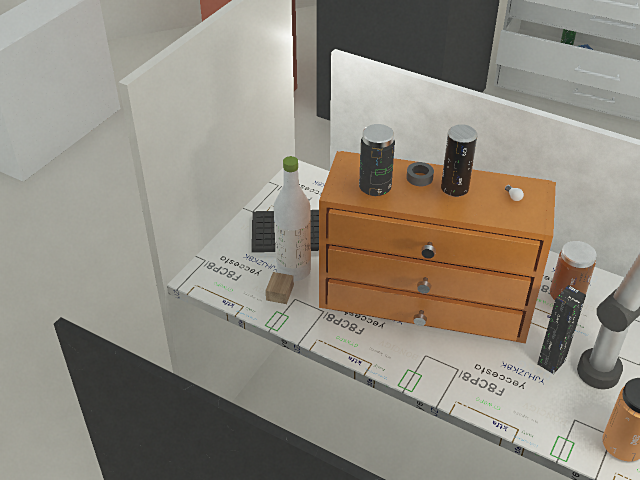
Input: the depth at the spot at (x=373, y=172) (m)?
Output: 1.54 m
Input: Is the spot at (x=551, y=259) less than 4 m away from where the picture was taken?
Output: yes
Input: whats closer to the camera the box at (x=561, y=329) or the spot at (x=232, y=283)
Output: the box at (x=561, y=329)
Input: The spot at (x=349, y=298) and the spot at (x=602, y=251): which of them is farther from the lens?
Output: the spot at (x=602, y=251)
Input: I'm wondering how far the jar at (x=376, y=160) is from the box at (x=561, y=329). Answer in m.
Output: 0.47 m
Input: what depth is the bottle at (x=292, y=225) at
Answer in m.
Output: 1.72 m
